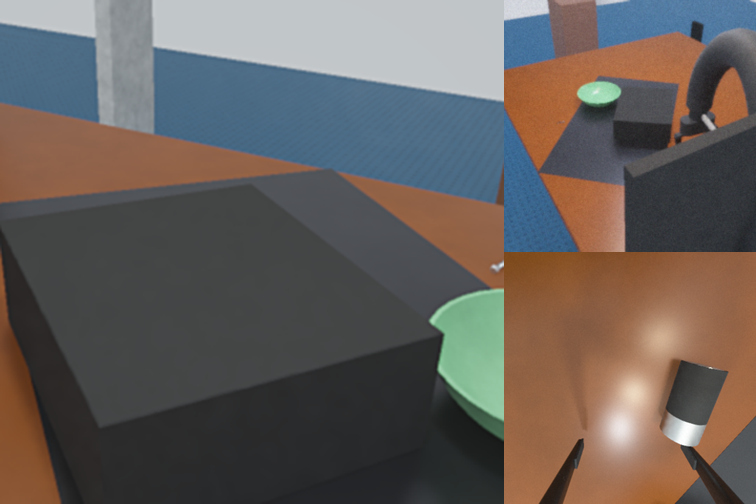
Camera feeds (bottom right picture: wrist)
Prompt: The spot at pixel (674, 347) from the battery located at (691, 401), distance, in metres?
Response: It's about 0.049 m.

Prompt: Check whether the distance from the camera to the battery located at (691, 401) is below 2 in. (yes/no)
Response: no

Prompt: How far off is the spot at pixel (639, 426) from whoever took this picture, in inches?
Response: Depth: 6.0 in.

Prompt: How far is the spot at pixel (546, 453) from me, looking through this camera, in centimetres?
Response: That's 15.7 cm.

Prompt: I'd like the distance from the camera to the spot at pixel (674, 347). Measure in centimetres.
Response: Its depth is about 13.4 cm.

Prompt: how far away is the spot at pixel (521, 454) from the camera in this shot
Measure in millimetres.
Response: I'd estimate 156 mm.

